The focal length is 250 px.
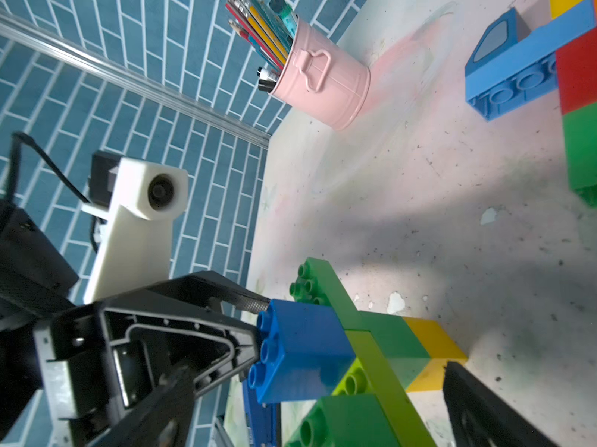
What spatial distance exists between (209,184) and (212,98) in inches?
9.23

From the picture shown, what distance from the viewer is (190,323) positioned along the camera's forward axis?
13.0 centimetres

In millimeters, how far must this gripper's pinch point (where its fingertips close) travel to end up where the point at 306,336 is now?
22

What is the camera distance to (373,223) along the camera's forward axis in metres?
0.280

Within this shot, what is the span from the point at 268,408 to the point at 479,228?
1.145 feet

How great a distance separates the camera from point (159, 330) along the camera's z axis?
0.138 m

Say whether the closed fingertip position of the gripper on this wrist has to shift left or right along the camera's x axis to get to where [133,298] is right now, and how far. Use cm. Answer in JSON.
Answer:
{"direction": "left", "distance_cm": 9.2}

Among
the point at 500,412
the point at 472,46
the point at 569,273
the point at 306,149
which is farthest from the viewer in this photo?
the point at 306,149

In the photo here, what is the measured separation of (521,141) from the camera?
168 millimetres

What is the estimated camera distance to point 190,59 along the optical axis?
659 mm

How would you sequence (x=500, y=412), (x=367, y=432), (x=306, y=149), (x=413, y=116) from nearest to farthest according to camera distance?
1. (x=500, y=412)
2. (x=367, y=432)
3. (x=413, y=116)
4. (x=306, y=149)

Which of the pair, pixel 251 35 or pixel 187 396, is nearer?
pixel 187 396

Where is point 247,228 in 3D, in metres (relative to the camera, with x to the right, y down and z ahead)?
(-0.153, 0.017, 0.784)

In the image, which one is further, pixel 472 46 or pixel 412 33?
pixel 412 33

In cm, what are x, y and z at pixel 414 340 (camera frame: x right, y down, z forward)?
(7.3, 6.9, 15.2)

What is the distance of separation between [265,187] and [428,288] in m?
0.572

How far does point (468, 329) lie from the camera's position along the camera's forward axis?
0.166 metres

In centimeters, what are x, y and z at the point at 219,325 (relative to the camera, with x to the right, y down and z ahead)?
(-3.8, 4.7, 12.4)

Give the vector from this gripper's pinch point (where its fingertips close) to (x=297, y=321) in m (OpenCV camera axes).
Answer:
(-0.006, -0.009, 0.026)

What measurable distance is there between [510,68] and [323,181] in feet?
0.906

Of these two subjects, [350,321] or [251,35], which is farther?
[251,35]

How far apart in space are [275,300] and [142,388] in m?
0.082

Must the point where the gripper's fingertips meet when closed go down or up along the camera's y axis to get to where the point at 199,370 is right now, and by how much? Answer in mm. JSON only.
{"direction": "down", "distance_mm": 19}

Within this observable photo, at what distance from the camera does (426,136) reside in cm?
24.5

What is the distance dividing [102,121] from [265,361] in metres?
0.811

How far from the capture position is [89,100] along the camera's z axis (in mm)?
686

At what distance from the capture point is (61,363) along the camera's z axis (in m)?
0.124
